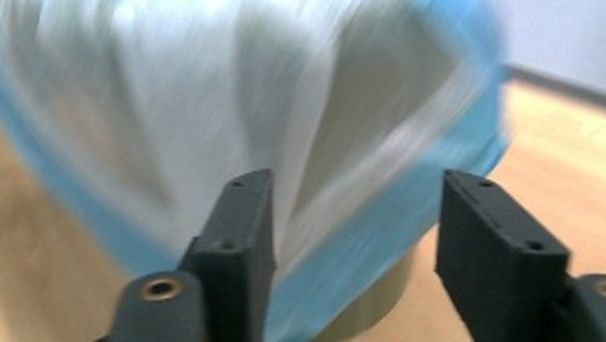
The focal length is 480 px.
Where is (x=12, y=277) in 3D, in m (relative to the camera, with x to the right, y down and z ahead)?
(-0.204, 0.075, 0.336)

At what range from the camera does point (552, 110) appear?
0.484 metres

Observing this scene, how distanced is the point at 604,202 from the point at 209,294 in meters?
0.381

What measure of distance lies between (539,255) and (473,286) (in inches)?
0.71

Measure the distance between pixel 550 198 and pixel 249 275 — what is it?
0.358 m

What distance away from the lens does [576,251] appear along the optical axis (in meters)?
0.323

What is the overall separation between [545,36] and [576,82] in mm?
200

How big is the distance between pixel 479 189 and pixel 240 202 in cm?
4.6

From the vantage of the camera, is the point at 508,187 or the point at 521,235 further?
the point at 508,187

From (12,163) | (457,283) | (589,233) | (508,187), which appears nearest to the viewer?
(457,283)

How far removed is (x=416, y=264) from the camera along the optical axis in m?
0.321

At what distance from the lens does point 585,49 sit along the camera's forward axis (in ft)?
5.345

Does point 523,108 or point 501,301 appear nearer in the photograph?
point 501,301

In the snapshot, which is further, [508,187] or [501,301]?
[508,187]

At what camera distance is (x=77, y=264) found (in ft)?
1.125

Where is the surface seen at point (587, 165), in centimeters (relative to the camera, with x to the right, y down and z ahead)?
(24.4, -0.5, 40.3)

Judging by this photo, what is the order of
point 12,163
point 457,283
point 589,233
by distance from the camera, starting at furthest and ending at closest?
point 12,163 > point 589,233 > point 457,283

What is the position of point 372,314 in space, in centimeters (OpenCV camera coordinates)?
(4.1, 8.5, 27.9)

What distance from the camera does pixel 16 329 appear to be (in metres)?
0.298

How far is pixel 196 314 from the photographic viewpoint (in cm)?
6.2

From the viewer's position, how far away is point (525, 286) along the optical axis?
0.071 metres

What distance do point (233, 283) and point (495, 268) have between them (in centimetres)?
4.2

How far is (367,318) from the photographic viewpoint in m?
0.278
